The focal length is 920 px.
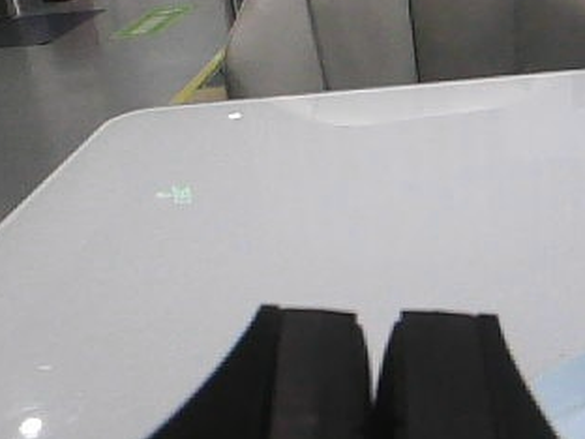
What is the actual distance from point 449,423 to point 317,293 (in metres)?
0.45

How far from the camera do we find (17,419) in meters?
0.48

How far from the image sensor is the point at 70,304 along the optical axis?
0.58m

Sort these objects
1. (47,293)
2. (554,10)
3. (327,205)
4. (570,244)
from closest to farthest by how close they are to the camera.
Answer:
1. (570,244)
2. (47,293)
3. (327,205)
4. (554,10)

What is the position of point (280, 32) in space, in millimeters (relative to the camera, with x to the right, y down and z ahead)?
(-14, -219, 1075)

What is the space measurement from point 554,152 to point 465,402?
0.62 m

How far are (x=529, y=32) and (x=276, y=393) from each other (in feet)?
3.44

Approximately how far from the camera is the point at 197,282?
580 mm

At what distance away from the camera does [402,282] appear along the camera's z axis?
21.19 inches

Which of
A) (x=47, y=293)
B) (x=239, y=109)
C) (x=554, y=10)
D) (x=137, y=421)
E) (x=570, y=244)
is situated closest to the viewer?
(x=137, y=421)

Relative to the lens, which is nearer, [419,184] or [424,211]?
[424,211]

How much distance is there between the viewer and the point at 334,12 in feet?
3.65

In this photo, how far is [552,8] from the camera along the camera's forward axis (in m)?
1.05

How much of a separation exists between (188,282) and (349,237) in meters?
0.11

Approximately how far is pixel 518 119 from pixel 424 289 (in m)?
0.30

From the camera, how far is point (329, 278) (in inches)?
21.96

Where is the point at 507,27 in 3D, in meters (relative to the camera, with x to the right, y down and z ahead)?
(0.261, -0.234, 1.093)

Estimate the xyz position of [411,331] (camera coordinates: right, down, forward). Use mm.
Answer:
(14, 13, 109)

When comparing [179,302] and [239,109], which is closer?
[179,302]

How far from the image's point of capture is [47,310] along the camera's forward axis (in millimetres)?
577

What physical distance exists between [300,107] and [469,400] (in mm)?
800

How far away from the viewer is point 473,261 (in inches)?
21.59

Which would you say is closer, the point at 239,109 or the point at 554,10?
the point at 239,109
